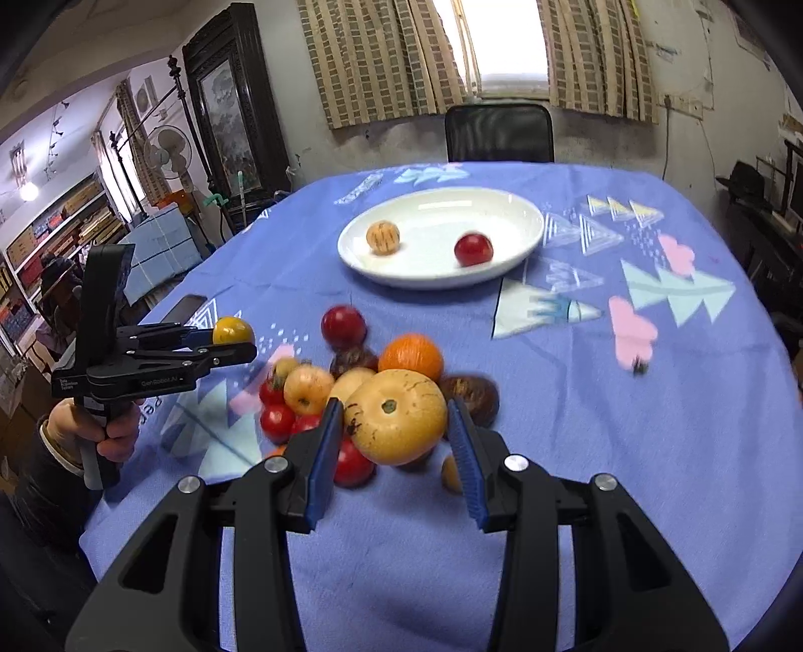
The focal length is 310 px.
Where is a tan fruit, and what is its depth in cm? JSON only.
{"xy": [397, 417], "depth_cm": 11.7}
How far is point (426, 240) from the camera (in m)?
0.389
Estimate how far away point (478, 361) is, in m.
0.237
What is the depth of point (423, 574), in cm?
13.0
